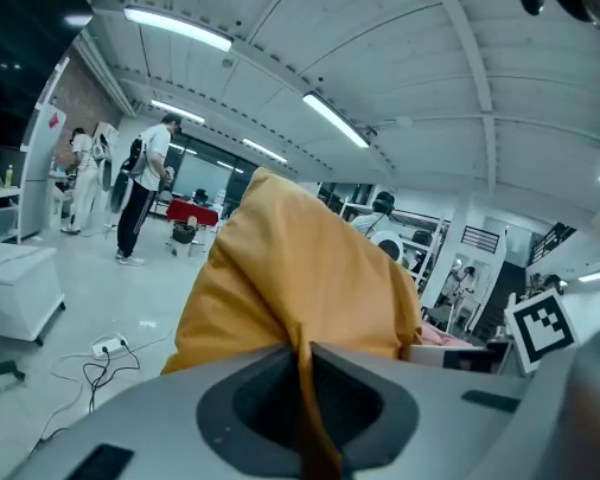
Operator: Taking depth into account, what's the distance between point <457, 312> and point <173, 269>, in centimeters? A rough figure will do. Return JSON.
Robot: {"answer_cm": 591}
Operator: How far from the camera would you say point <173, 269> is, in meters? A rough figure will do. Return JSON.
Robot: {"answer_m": 1.96}
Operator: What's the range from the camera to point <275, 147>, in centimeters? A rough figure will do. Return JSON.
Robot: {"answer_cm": 424}
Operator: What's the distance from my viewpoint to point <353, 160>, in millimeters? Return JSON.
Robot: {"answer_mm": 3840}
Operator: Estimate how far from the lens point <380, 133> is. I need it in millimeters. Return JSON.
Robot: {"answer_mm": 2524}
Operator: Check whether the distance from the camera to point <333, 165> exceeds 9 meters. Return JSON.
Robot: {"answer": false}
